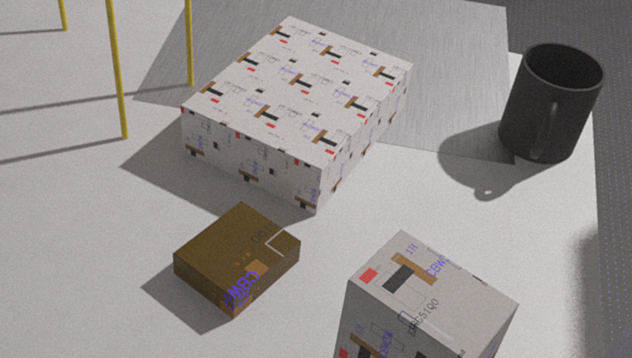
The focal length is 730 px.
How much farther off is the spot at (x=118, y=195) than the spot at (x=502, y=326)? Answer in a sentence.
=> It's 25.8 centimeters farther away.
How much farther off is the mug at (x=550, y=102) than the box at (x=236, y=258)? Answer in a sentence.
=> It's 10.8 centimeters farther away.
How much farther off is the spot at (x=359, y=110) than the spot at (x=375, y=324)? Answer in a sentence.
=> It's 26.7 centimeters farther away.
Estimate depth: the spot at (x=226, y=151). Tell me briefly.
=> Close to 73.9 centimeters.
Measure the box at (x=236, y=258) to the mug at (x=550, y=102), straight line. Tell me briefly.
=> About 35.9 centimeters apart.
For this image, determine the depth of the spot at (x=110, y=32). Tell me briefly.
=> Somewhere near 68.9 centimeters.
Guess how far the spot at (x=252, y=127) is from the lens. Answer in a sentence.
=> I'd estimate 71.7 centimeters.
